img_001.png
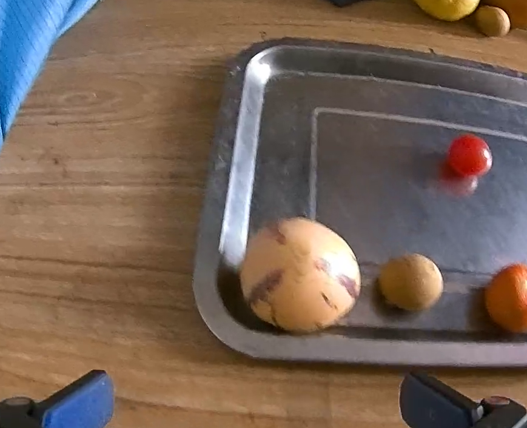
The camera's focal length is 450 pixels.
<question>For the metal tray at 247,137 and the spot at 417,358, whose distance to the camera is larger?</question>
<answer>The metal tray at 247,137.</answer>
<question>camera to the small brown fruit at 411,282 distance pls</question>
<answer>0.189 metres.</answer>
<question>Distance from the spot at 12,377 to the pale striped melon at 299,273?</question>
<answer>0.149 metres.</answer>
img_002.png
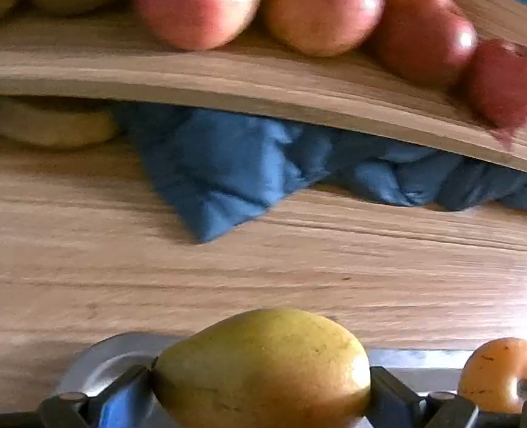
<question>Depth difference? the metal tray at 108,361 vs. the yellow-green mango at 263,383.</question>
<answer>0.065 metres.</answer>
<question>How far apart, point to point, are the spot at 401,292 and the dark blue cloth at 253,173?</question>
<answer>0.109 metres.</answer>
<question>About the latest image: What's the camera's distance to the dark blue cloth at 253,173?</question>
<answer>0.238 metres.</answer>
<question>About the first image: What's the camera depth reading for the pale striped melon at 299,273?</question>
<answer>0.170 metres.</answer>
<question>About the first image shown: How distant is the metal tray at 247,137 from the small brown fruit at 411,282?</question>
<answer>0.120 metres.</answer>
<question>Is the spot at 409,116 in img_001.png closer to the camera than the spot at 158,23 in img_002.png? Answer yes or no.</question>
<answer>No.</answer>
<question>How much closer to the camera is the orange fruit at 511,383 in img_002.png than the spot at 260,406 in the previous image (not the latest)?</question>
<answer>0.052 metres.</answer>
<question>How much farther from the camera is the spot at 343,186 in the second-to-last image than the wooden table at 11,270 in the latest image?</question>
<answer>0.041 metres.</answer>
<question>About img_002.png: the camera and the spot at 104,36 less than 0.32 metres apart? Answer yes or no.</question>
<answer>Yes.</answer>
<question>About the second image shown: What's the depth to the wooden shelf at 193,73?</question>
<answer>0.217 metres.</answer>
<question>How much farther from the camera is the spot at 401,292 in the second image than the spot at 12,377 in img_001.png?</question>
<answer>0.066 metres.</answer>
